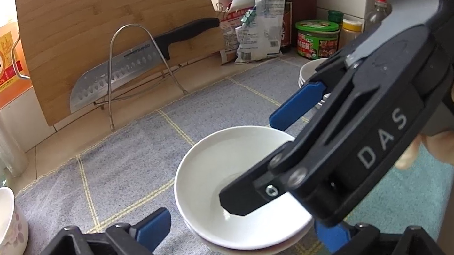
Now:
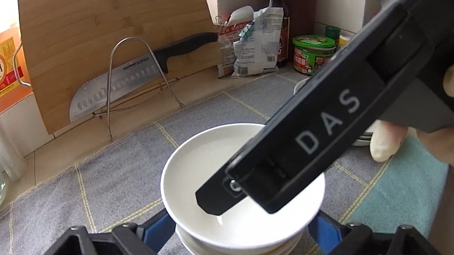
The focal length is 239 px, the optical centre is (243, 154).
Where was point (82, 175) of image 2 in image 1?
[83, 165]
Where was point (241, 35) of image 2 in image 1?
[243, 20]
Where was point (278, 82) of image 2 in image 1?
[282, 66]
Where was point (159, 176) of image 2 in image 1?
[164, 163]
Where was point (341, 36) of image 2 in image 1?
[345, 20]
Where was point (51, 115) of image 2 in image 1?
[51, 107]
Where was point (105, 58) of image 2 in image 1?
[105, 46]
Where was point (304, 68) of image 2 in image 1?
[309, 52]
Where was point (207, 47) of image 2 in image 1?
[209, 32]
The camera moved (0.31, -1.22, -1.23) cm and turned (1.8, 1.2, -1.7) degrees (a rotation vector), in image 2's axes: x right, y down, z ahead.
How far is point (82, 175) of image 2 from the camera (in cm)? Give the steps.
Match in image 1: (83, 165)
Lens distortion: too large to triangulate
Depth by eye ~ 29.0 cm
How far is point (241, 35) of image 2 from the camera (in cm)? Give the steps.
Match in image 1: (243, 20)
Lens distortion: too large to triangulate
Depth by eye ~ 45.2 cm
